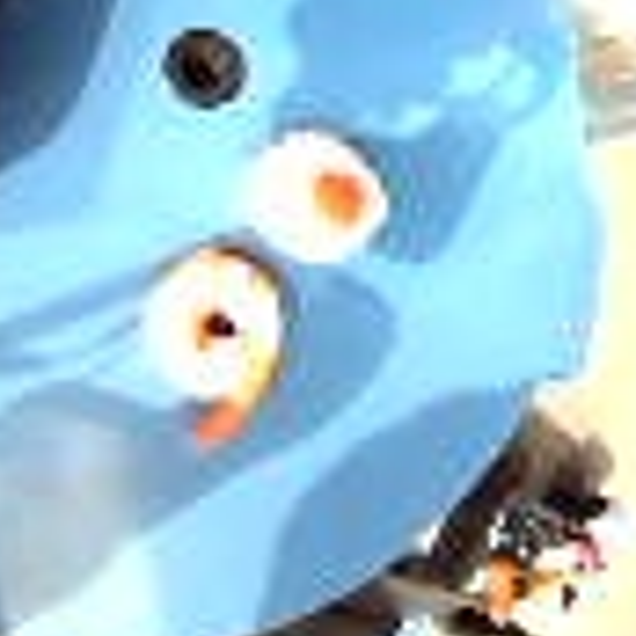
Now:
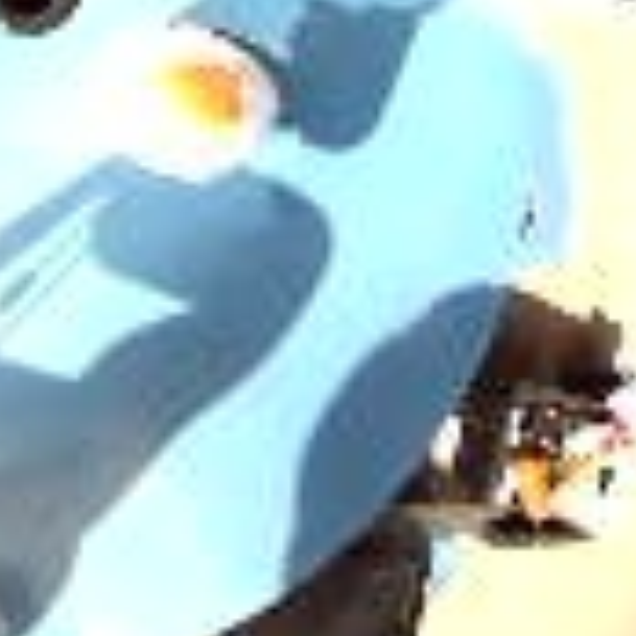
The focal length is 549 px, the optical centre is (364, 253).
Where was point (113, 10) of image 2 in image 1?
[268, 101]
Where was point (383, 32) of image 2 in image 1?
[474, 164]
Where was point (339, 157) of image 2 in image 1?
[416, 265]
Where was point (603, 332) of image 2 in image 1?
[597, 459]
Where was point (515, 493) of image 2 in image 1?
[483, 593]
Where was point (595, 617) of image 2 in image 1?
out of view
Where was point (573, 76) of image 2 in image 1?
[621, 209]
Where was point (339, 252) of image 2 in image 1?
[398, 346]
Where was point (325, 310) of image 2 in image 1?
[375, 393]
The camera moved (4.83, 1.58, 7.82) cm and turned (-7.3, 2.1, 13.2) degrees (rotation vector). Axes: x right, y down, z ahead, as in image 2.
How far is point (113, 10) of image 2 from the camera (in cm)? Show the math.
In image 1: (268, 101)
Lens distortion: too large to triangulate
Depth ≈ 37.6 cm
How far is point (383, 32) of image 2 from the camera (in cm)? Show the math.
In image 1: (474, 164)
Lens distortion: too large to triangulate
Depth ≈ 50.9 cm
